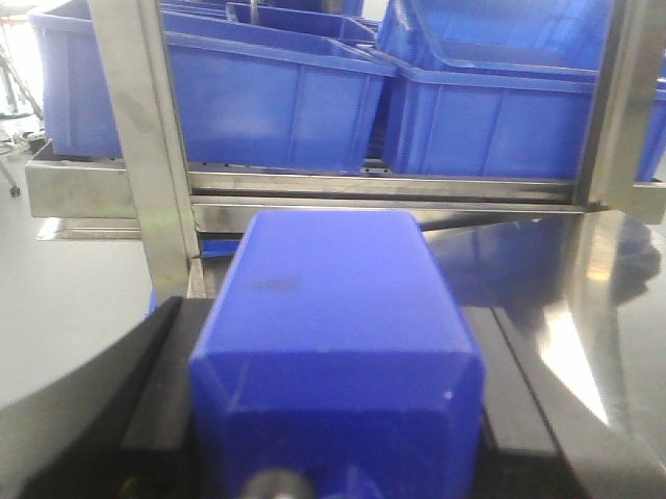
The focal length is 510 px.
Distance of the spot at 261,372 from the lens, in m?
about 0.070 meters
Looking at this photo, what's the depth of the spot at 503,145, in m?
about 0.763 meters
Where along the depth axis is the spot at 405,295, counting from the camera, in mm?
about 84 millimeters
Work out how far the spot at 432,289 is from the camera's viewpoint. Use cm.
about 8.5 centimeters
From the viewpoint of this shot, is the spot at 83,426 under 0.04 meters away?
nope
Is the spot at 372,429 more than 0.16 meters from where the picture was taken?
nope
